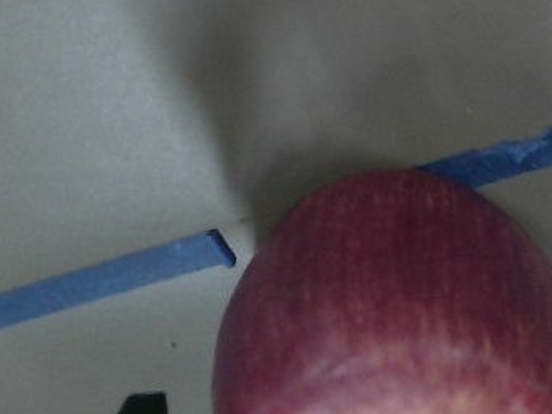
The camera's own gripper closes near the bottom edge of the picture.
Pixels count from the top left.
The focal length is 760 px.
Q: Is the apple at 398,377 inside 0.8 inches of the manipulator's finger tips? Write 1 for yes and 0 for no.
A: 0
